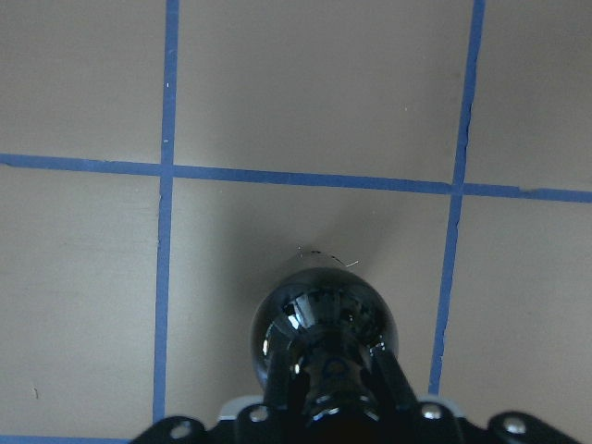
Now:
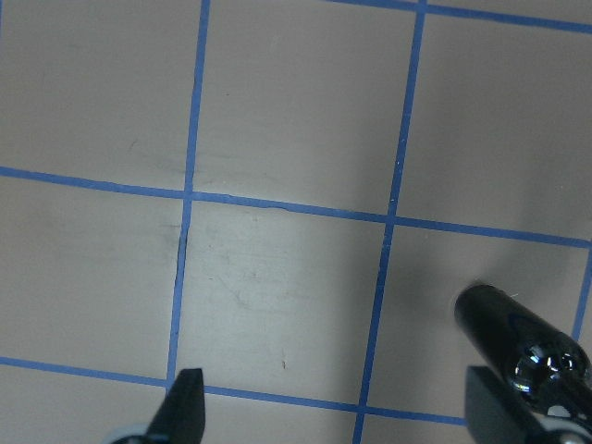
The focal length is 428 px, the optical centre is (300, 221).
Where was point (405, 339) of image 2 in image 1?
[209, 338]
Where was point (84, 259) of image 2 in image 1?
out of view
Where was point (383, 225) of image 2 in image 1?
[156, 178]
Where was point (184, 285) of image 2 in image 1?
out of view
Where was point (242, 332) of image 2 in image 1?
out of view
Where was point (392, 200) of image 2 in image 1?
[166, 141]
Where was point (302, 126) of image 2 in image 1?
[15, 36]
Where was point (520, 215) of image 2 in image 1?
[350, 153]
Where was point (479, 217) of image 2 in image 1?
[293, 159]
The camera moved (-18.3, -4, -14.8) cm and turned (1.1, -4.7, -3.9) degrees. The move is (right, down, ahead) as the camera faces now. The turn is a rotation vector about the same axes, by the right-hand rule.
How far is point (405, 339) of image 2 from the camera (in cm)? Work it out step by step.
Match in image 1: (209, 338)
Lens distortion: small
With the camera's turn undone = (209, 338) rotated by (-1.1, 4.7, 3.9) degrees = (237, 340)
Parallax in x = 237 - 405 = -168 px
Pixels from centre = 237 - 300 = -63 px
Depth = (focal length * move right - pixels from centre * move ahead) / parallax = (428 * (-18.3) - (-63) * (-14.8)) / (-168) = (-7832.4 - 932.4) / (-168) = -8764.8 / (-168) = 52.2 cm
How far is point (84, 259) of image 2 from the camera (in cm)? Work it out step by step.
Match in image 1: out of view, so can't triangulate
Depth by eye: about 51.9 cm
